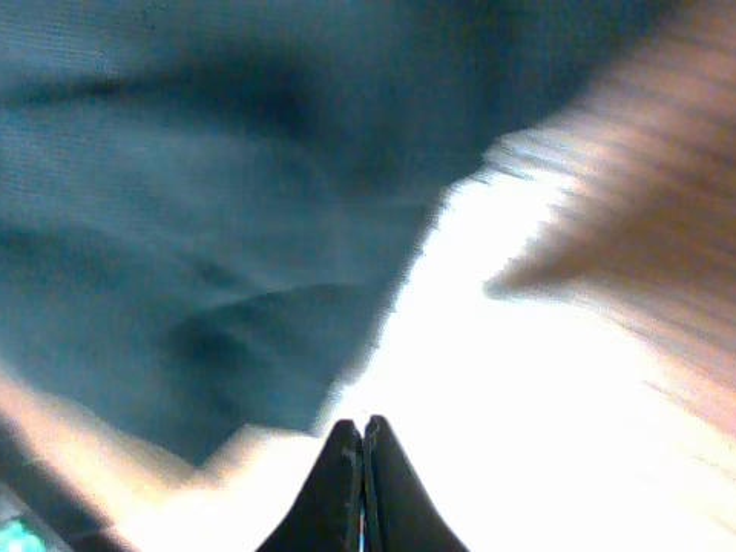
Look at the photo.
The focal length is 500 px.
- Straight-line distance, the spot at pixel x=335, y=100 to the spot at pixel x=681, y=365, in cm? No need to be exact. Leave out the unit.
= 9
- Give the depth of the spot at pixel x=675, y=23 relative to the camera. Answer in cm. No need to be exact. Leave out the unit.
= 8
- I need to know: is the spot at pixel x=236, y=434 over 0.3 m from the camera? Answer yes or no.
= no
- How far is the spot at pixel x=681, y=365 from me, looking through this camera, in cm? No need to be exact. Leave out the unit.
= 10
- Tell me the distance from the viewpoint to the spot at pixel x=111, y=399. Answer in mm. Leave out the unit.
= 190
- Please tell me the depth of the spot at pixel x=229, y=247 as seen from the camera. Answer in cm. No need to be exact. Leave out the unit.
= 14
